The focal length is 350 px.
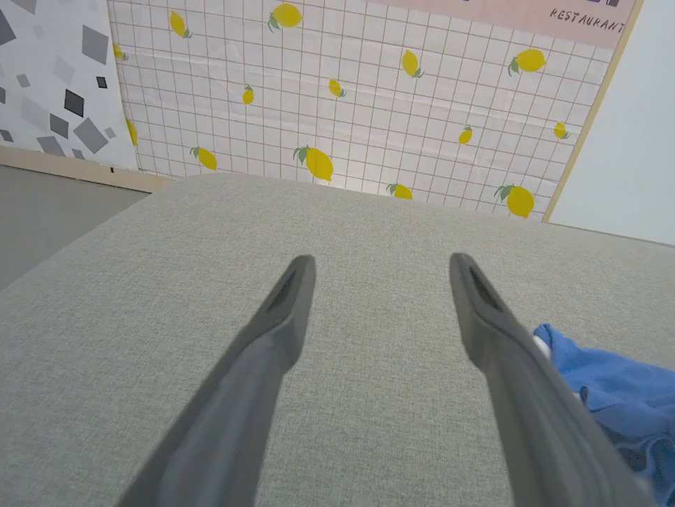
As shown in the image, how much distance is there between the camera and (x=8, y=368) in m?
0.224

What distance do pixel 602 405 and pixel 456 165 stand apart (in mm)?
822

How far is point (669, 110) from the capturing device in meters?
0.841

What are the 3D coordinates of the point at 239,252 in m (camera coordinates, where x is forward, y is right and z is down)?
(0.330, -0.091, -0.002)

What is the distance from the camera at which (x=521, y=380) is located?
6.3 cm

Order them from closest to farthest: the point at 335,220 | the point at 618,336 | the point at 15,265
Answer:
the point at 618,336, the point at 335,220, the point at 15,265

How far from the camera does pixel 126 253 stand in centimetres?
32.9

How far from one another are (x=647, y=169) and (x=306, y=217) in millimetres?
1149

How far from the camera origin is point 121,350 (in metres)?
0.238

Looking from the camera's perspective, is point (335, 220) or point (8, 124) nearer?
point (335, 220)

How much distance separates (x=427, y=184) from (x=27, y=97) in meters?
1.253

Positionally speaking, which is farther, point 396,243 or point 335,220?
point 335,220

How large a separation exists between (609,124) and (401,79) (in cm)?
63.4

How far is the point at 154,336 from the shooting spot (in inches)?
9.76

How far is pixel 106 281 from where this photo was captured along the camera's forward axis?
296 mm

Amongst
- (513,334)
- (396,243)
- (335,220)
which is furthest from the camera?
(335,220)

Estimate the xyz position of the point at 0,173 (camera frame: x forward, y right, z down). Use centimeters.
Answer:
(125.0, -119.5, -28.3)

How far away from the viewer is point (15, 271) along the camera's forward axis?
84.1 cm

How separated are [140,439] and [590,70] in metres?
1.035

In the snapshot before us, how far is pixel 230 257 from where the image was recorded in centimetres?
32.4

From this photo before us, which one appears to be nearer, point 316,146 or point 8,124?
point 316,146

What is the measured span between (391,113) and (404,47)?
0.154m

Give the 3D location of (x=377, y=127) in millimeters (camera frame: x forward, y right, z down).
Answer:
(902, 107, -339)
